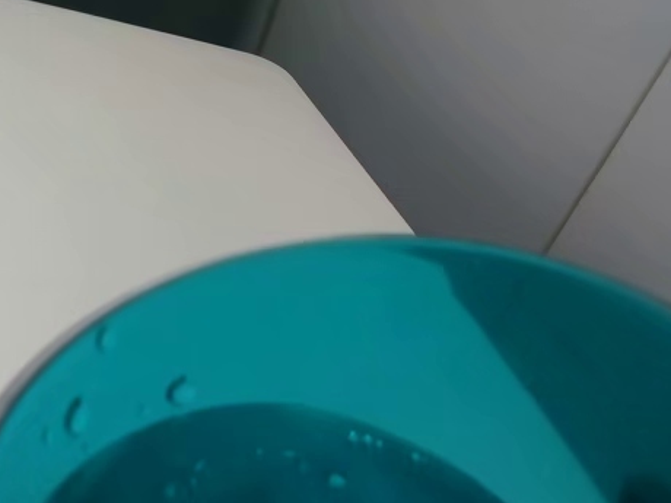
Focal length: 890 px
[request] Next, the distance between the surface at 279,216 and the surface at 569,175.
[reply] 206mm
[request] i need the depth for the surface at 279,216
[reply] 465mm
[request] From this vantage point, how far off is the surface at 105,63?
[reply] 525mm
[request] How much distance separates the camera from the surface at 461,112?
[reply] 628mm
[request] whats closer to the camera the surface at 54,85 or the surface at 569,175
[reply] the surface at 54,85
